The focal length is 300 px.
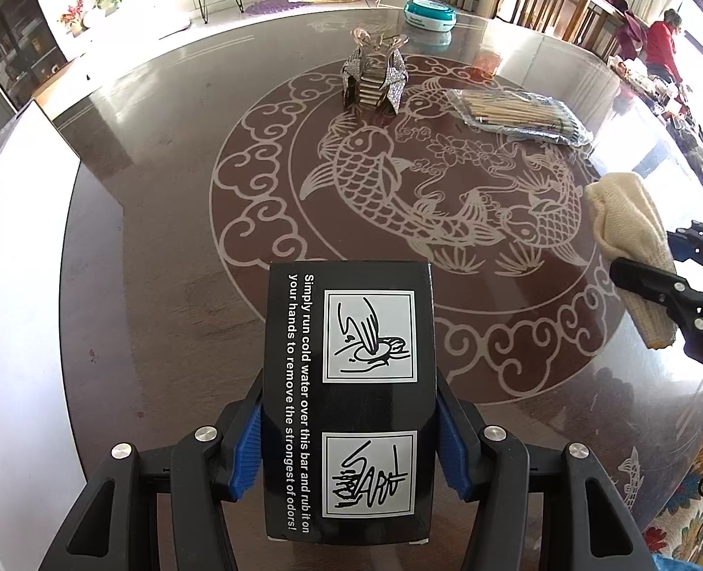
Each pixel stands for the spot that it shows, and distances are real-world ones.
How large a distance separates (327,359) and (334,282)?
0.027 metres

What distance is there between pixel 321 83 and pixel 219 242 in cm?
17.7

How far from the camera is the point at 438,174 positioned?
0.636 feet

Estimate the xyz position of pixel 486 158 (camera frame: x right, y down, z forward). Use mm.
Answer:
(103, -98, 203)

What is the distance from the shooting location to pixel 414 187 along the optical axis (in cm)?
18.9

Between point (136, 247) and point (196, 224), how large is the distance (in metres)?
0.049

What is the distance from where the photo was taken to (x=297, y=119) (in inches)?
8.33

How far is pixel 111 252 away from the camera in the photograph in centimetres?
16.9

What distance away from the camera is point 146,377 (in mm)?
141

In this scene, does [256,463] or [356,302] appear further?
[356,302]

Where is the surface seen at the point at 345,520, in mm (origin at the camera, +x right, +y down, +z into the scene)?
(-2, 77, 78)

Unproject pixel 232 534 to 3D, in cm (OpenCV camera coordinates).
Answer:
(-6.4, 13.3, 11.3)

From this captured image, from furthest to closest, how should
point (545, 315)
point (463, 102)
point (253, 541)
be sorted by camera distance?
point (463, 102) → point (545, 315) → point (253, 541)

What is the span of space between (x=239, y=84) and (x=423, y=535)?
35.1 cm

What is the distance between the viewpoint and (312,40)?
0.892 ft

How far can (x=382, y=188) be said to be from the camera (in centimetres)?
18.7

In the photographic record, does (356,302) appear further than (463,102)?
No

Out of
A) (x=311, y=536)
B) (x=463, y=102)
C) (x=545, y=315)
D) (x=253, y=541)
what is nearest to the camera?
(x=311, y=536)

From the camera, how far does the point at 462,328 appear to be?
6.17 inches

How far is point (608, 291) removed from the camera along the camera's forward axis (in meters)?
0.168

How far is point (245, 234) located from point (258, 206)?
2.1 cm

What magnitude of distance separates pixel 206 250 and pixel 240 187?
4.9cm

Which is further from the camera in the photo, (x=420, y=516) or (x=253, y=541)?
(x=253, y=541)
